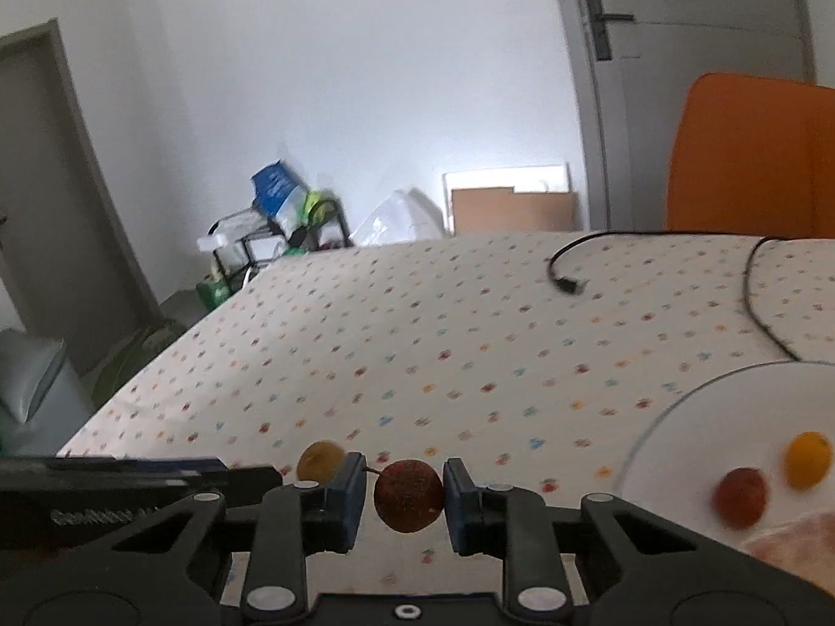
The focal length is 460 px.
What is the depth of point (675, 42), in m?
1.023
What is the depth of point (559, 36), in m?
1.191
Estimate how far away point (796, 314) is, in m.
0.242
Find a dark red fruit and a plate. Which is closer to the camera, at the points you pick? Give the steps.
Dark red fruit: pixel (410, 498), depth ≈ 12.3 cm
Plate: pixel (739, 420), depth ≈ 16.5 cm
Comparison: 12.3 < 16.5
Closer to the camera: dark red fruit
